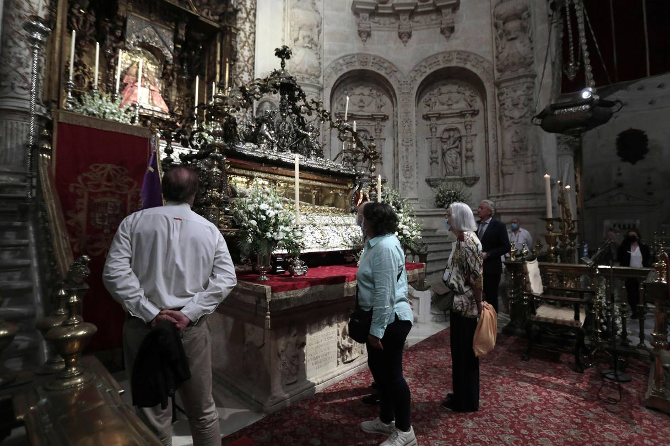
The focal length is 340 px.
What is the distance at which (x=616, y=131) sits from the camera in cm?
1316

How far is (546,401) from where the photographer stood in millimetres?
3139

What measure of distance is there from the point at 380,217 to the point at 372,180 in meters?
3.12

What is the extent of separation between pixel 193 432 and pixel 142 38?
751 cm

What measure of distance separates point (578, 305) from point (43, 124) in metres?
7.75

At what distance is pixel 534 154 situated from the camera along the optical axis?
8.82 metres

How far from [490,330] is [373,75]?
9665 mm

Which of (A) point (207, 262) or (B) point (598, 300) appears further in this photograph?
(B) point (598, 300)

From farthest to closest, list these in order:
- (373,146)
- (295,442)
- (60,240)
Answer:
(373,146), (60,240), (295,442)

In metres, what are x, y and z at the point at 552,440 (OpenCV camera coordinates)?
(1.62, 1.62, 2.54)

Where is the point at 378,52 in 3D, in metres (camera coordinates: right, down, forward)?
(1.39, -5.40, 10.67)

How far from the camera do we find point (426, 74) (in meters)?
10.4

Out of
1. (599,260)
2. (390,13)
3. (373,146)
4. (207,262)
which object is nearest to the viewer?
(207,262)

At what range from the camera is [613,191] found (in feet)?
43.2

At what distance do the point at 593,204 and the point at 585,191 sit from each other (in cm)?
82

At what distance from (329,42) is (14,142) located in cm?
811

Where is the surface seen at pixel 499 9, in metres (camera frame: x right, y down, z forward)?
(4.60, -5.99, 9.29)

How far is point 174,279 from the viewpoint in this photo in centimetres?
189

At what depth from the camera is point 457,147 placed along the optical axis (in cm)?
1048

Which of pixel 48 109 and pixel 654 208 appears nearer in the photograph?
pixel 48 109

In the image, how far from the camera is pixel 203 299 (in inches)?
74.4

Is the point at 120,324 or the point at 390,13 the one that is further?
the point at 390,13

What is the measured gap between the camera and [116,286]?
178 centimetres
